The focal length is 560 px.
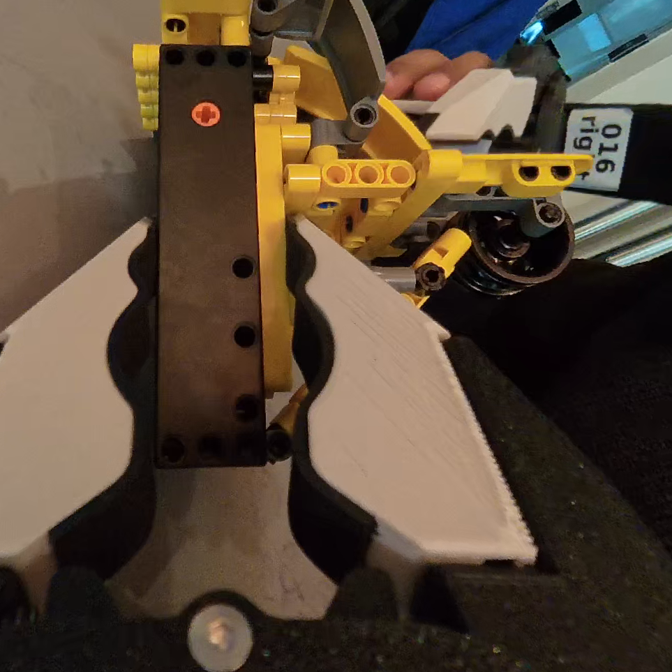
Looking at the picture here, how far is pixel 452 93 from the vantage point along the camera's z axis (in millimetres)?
205

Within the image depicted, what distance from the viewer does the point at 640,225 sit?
2968mm

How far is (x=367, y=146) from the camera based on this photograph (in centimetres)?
16.6

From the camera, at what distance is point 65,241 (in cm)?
16.3

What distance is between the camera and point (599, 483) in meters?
0.081

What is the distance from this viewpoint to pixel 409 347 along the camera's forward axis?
9.7cm

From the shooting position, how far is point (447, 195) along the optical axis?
0.155 metres

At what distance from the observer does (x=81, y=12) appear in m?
0.208

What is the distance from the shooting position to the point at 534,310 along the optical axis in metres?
0.398
